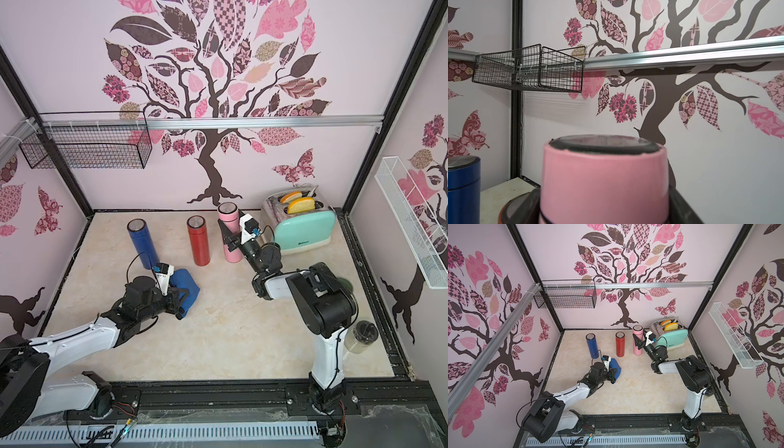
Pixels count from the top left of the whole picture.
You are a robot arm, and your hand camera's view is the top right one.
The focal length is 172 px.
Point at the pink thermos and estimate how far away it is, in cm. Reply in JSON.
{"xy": [603, 191], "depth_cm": 6.4}
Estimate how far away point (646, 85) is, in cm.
45.0
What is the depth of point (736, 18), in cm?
34.7
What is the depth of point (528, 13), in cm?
70.4
